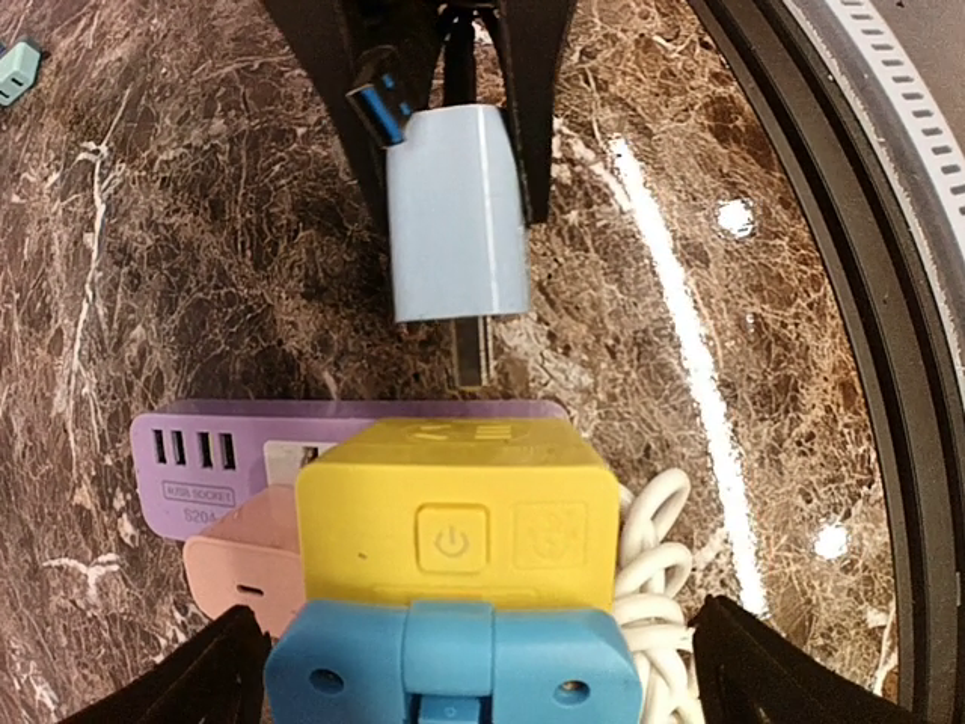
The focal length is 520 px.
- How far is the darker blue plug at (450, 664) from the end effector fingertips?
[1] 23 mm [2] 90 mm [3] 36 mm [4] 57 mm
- 1
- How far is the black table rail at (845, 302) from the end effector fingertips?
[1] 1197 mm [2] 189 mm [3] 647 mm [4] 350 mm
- 2
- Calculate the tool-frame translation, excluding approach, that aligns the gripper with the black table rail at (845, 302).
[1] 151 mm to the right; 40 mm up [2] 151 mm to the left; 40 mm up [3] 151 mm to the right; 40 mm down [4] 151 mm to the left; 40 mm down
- 1
